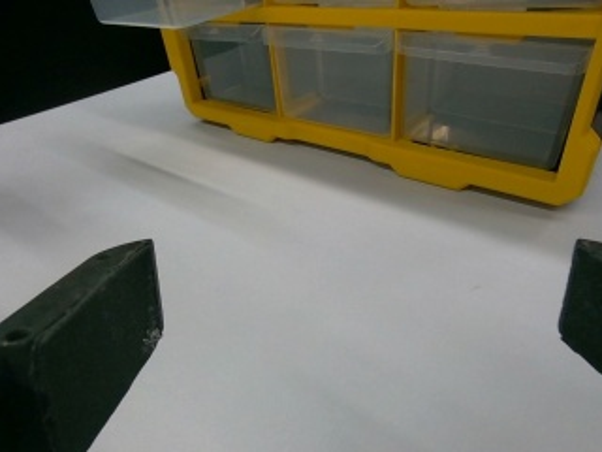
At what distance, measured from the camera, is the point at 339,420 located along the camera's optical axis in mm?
165

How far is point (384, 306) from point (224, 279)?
0.095 meters

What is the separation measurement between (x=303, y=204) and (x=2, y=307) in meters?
0.197

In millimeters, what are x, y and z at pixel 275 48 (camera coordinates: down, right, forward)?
(-153, -21, 353)

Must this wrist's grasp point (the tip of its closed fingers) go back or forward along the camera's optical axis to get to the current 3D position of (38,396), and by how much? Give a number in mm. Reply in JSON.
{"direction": "back", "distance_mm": 52}

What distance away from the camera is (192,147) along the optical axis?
416 millimetres

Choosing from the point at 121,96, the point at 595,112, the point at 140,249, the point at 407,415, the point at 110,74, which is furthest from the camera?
the point at 110,74

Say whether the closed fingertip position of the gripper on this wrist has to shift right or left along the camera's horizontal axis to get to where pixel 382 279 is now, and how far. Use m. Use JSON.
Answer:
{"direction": "right", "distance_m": 0.032}

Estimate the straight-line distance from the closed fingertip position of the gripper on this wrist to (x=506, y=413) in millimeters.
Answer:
106

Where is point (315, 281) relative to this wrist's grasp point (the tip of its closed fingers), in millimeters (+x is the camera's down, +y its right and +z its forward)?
(25, -6, 124)

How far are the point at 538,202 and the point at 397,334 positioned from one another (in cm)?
15.6

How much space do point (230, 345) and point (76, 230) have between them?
0.178 metres

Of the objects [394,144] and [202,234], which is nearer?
[202,234]

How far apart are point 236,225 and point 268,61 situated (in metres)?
0.167

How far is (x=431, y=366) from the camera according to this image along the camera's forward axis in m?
0.180

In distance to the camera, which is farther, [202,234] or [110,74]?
[110,74]

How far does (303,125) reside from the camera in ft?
1.216

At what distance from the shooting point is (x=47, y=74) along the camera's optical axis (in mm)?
1080

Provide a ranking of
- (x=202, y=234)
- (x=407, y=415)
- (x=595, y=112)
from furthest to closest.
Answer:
(x=202, y=234) > (x=595, y=112) > (x=407, y=415)

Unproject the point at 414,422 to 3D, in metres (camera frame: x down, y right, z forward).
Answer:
(0.078, 0.045, 0.160)

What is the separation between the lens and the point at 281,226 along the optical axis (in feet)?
0.934

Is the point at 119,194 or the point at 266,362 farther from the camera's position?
the point at 119,194

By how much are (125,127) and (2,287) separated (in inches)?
10.82

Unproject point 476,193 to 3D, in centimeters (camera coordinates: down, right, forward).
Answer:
(-2.4, 12.8, 29.0)

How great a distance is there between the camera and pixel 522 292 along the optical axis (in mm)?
208

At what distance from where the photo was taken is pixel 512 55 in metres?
0.233

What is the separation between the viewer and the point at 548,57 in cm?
22.2
